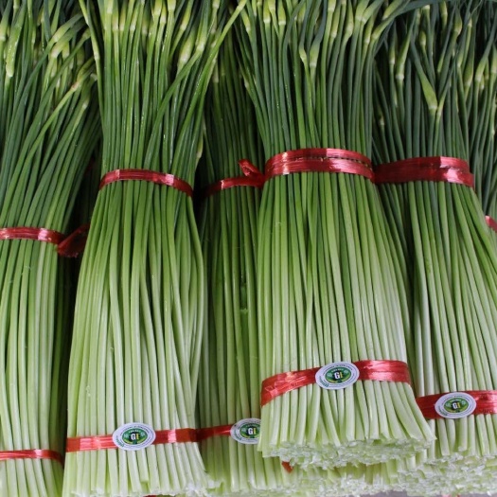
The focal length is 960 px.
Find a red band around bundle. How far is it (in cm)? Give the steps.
Location: (310, 378)
Edges: (262, 387), (408, 368)
Apparent size = sqrt((408 - 262)**2 + (387 - 368)**2) = 147 px
Real size ~ 8.6 cm
Depth = focal length * real size / apparent size = 960 * 8.6 / 147 = 56.2 cm
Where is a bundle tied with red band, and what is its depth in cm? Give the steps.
Location: (231, 292)
Edges: (227, 38), (239, 492)
Apparent size = sqrt((239 - 227)**2 + (492 - 38)**2) = 454 px
Real size ~ 29.8 cm
Depth = focal length * real size / apparent size = 960 * 29.8 / 454 = 63.0 cm
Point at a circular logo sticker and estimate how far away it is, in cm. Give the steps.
Location: (133, 436)
Edges: (112, 438), (154, 434)
Apparent size = sqrt((154 - 112)**2 + (438 - 434)**2) = 42 px
Real size ~ 2.5 cm
Depth = focal length * real size / apparent size = 960 * 2.5 / 42 = 57.1 cm
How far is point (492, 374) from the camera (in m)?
0.589
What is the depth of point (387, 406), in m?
0.550
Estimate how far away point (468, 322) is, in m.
0.602
